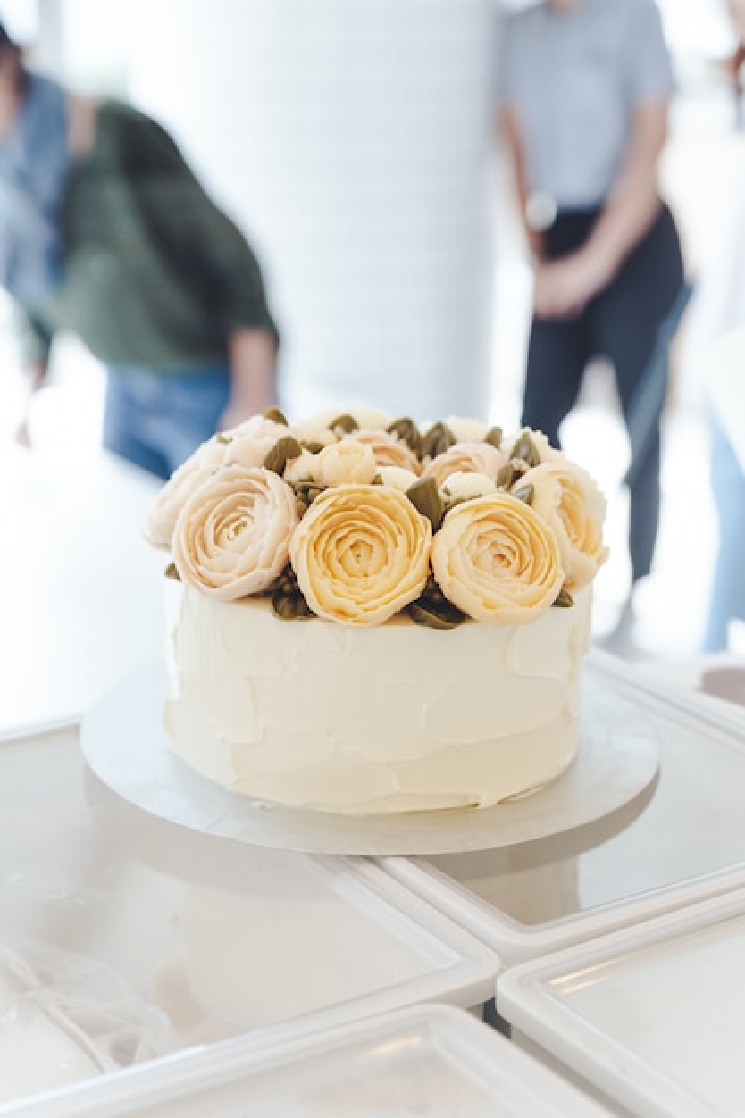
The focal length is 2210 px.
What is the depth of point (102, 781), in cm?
96.1
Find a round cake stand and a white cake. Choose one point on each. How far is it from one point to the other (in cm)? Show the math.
Round cake stand: pixel (236, 817), depth ≈ 92.2 cm
White cake: pixel (354, 602), depth ≈ 89.2 cm
Gap in the image plane ≈ 10.2 cm
Depth gap = 92.2 − 89.2 = 3.0 cm
Distance = √(gap in the image plane² + depth gap²) = √(10.2² + 3.0²) = 10.6 cm
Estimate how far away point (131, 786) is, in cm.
94.8
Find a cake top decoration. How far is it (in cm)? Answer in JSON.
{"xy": [383, 518], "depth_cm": 89.7}
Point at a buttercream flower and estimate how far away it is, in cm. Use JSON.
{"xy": [361, 554], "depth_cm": 90.1}
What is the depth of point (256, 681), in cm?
92.3
